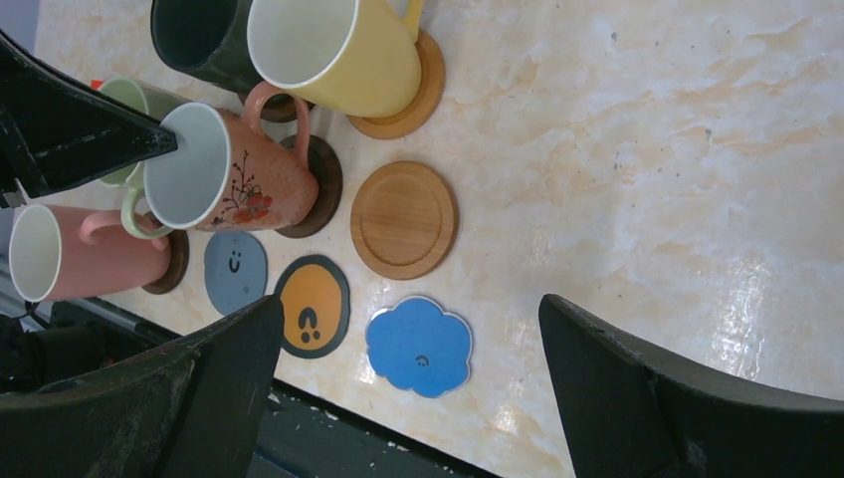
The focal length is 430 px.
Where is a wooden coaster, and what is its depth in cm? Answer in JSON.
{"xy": [402, 219], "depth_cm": 32.7}
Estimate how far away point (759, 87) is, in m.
0.239
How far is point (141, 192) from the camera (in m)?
0.346
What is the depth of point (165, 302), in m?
0.451
